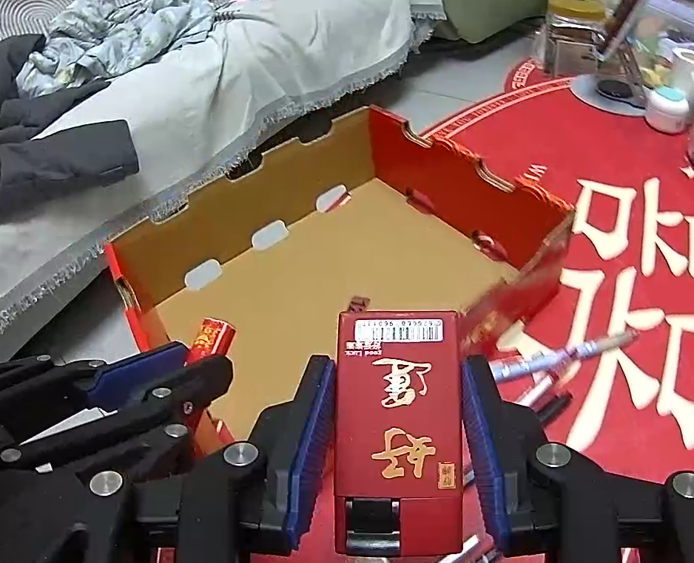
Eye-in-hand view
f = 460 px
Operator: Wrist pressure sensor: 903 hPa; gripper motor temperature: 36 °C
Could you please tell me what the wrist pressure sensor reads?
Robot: 903 hPa
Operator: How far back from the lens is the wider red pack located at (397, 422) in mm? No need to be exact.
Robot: 115 mm
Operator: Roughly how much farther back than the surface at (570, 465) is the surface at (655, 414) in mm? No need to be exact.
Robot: 192 mm
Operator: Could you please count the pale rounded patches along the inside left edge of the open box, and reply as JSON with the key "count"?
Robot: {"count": 3}
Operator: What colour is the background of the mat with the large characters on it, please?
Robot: Red
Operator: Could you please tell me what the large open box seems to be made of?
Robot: It seems to be made of cardboard.
